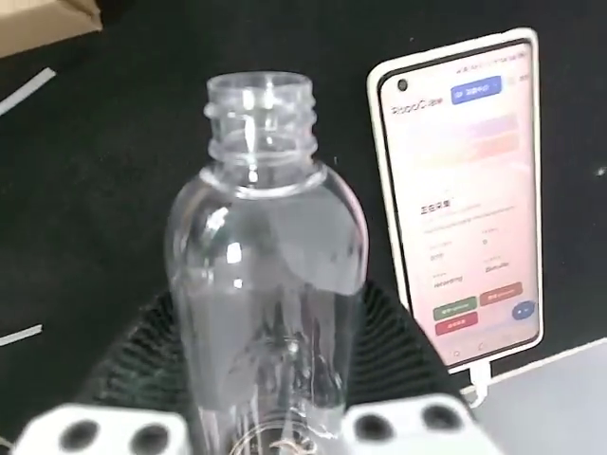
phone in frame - 1
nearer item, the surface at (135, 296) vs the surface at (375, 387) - The surface at (375, 387)
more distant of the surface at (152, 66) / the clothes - Not in frame
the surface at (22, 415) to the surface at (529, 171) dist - 26.5 centimetres
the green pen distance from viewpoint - Green pen not visible
